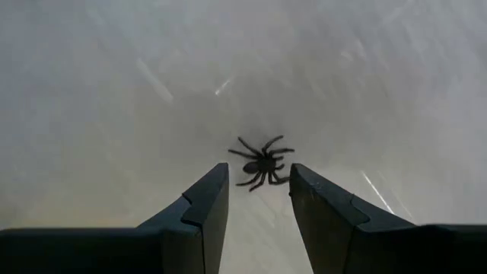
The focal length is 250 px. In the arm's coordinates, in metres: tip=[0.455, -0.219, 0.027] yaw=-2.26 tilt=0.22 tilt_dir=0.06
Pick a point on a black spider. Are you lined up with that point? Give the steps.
Black spider: pixel (262, 167)
Spot straight below the gripper: (268, 164)
Gap right in the picture ≈ -0.003 m
Gap up in the picture ≈ -0.001 m
Picture right, in the arm's axes = (cos(yaw), sin(yaw)) = (cos(-2.26), sin(-2.26)) = (-0.636, -0.772)
Picture up, in the arm's axes = (-sin(yaw), cos(yaw)) = (0.772, -0.636)
Move = gap right * picture right + gap up * picture up = -0.003 * (-0.636, -0.772) + (-0.001) * (0.772, -0.636) = (0.001, 0.003) m
New position = tip + move = (0.455, -0.219) + (0.001, 0.003) = (0.456, -0.216) m
Distance to move = sqrt(0.001^2 + 0.003^2) = 0.003 m
Lined up (within 0.02 m)? 0.003 < 0.02, so yes
